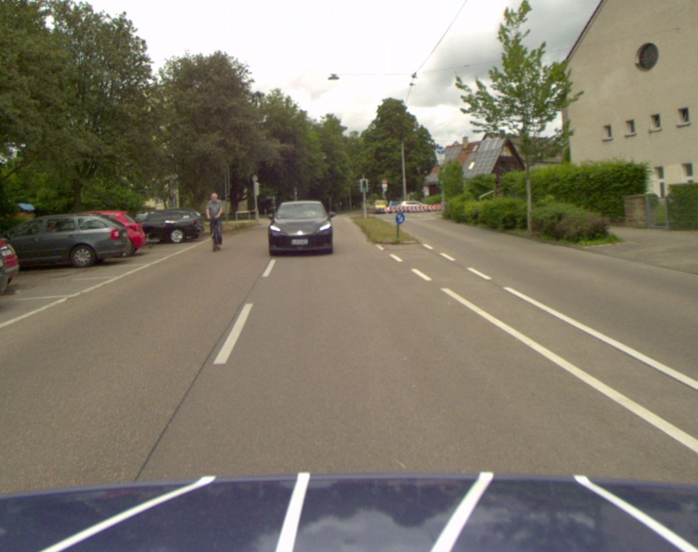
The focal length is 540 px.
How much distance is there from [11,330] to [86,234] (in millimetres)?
7114

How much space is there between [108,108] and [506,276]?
1660cm

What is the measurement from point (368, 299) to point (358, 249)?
8.26 meters

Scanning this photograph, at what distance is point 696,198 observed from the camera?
54.7 feet

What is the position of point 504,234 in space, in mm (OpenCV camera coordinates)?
(6046, -1726, 22066)

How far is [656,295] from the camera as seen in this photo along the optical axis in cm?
940

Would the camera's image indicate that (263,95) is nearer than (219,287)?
No

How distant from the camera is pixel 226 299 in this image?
9.33 m

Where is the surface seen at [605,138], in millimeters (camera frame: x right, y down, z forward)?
(15442, -8448, 33594)

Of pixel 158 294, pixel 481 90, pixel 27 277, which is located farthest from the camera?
pixel 481 90

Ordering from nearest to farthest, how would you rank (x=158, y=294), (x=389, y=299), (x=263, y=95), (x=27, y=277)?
(x=389, y=299), (x=158, y=294), (x=27, y=277), (x=263, y=95)

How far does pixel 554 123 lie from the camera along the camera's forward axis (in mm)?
20769

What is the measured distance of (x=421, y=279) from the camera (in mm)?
11265

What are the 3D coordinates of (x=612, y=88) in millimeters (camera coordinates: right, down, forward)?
(15587, -11247, 32528)

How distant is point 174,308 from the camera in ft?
28.4

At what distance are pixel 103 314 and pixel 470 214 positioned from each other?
73.0 ft

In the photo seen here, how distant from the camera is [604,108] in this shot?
33263mm

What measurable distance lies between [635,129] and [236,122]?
2318 cm

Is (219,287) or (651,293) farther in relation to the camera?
(219,287)

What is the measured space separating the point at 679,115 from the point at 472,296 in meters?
26.2

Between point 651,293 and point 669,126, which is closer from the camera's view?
point 651,293

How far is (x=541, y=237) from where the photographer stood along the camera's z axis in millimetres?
19461

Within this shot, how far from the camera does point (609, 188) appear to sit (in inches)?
847
